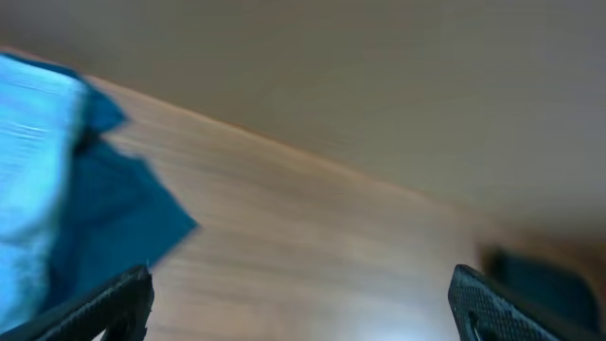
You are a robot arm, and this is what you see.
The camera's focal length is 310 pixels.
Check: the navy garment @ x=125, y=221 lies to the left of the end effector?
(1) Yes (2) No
(1) Yes
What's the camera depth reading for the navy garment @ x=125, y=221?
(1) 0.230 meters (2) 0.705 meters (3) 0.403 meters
(3) 0.403 meters
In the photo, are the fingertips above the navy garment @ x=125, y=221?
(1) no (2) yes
(1) no
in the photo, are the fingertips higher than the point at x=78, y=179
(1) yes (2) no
(2) no
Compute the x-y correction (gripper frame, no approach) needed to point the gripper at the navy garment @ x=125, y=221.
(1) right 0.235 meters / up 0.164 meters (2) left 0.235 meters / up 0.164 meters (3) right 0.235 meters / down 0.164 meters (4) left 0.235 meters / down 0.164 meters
(4) left 0.235 meters / down 0.164 meters
